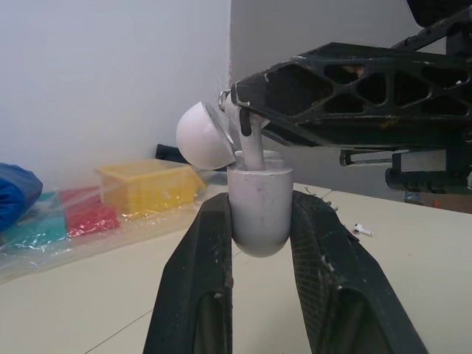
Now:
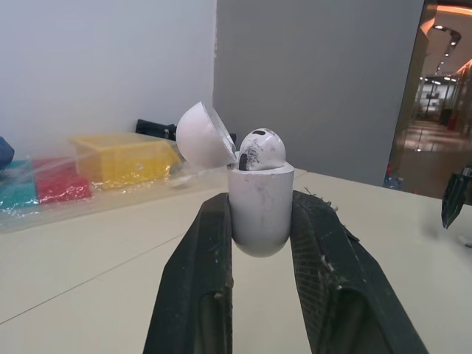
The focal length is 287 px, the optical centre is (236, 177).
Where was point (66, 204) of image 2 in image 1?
[98, 239]
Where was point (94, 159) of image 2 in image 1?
[122, 190]
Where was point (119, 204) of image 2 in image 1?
[149, 235]
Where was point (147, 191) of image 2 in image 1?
[176, 219]
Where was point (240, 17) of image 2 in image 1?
[253, 40]
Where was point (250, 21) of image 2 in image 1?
[263, 44]
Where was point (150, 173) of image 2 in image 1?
[176, 201]
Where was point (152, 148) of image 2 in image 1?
[177, 175]
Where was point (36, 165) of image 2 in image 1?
[66, 200]
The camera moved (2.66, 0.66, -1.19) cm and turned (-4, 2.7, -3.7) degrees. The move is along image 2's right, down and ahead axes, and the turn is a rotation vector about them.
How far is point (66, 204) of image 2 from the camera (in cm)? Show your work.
Match in image 1: (98, 239)
Lens distortion: small
Corrected for the turn = (98, 239) rotated by (4, -2.7, 3.7) degrees = (80, 210)
Parallax in x = 80 − 66 = 14 px
Pixels from centre = 80 − 236 = -156 px
Depth = (focal length × move right − pixels from centre × move ahead) ÷ parallax = (287 × 2.66 − (-156) × (-1.19)) ÷ 14 = (763.42 − 185.64) ÷ 14 = 577.78 ÷ 14 = 41.3 cm
